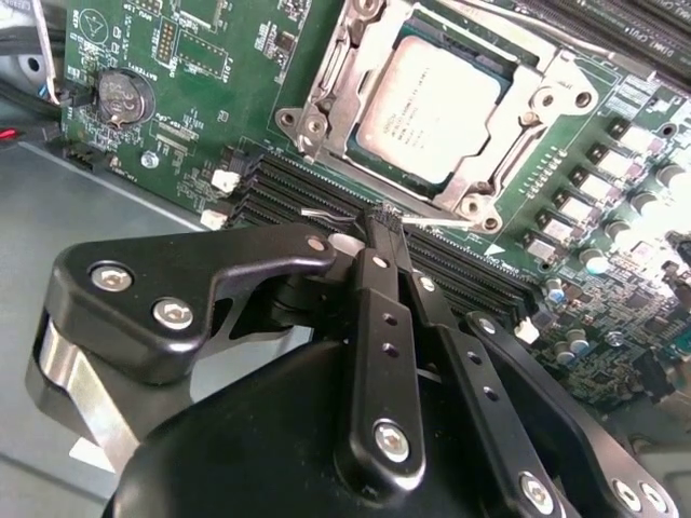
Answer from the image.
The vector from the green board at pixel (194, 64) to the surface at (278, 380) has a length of 5.6 in.
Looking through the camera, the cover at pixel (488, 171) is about 6.4 in away.
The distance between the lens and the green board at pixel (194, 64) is 6.6 in.
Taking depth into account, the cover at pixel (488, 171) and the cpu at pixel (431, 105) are 1.3 in apart.
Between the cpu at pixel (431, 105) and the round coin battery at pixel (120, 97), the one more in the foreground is the cpu.
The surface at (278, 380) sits 3.0 in from the camera.
